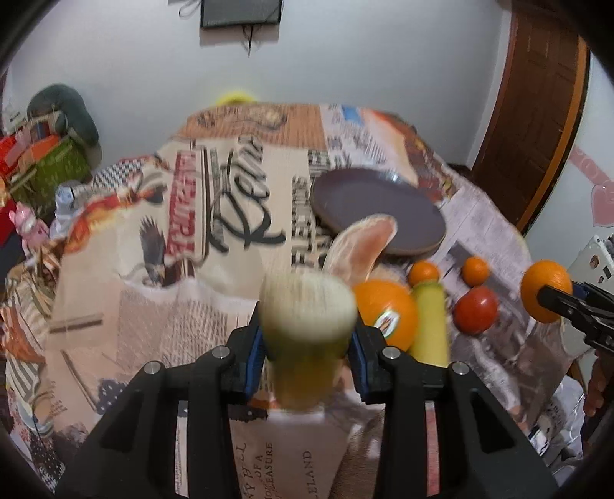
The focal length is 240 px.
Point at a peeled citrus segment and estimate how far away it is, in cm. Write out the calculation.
Location: (355, 250)
Edge pixels: (341, 232), (378, 256)
Apparent size = √((378 − 341)² + (256 − 232)²) = 44 px
Physical size ≈ 4.3 cm
Distance = focal length × physical size ÷ apparent size = 240 × 4.3 ÷ 44 = 23.5 cm
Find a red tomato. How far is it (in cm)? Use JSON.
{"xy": [476, 309], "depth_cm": 17.6}
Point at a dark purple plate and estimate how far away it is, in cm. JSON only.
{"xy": [348, 194], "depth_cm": 33.0}
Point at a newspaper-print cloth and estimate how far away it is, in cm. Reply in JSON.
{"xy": [167, 255], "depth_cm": 21.6}
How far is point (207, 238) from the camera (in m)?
0.247
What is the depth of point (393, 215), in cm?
31.2
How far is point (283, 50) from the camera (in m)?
0.923
